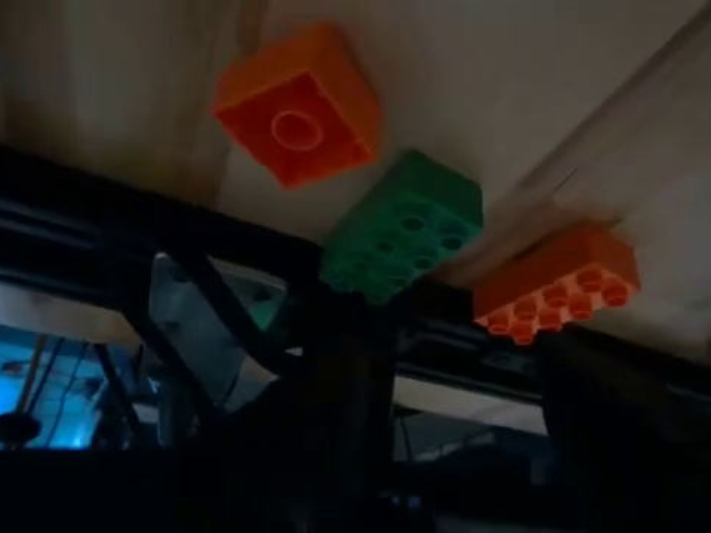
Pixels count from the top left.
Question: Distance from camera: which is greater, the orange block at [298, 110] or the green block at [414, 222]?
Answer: The green block

